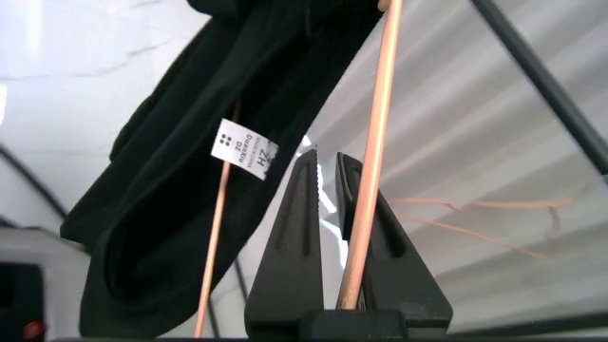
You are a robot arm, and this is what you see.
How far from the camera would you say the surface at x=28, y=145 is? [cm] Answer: 97.7 cm
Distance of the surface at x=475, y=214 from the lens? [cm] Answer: 104.4 cm
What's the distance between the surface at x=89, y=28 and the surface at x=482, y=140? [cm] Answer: 163.8 cm
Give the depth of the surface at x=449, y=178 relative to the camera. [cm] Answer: 111.6 cm
